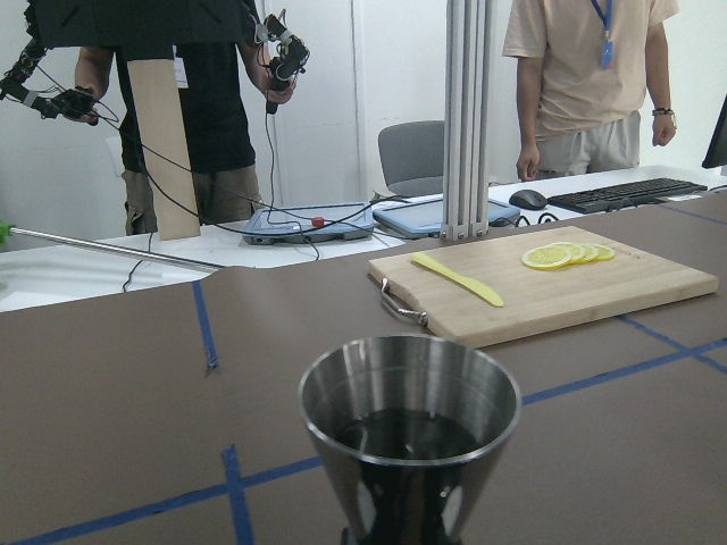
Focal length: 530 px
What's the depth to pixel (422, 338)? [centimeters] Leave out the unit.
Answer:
23.4
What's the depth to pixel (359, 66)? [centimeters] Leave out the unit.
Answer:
258.0
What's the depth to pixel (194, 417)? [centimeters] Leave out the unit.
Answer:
41.9
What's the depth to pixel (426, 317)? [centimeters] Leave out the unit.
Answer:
53.7
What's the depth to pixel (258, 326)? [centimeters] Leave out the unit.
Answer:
56.2
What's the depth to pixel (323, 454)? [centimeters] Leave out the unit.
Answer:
19.4
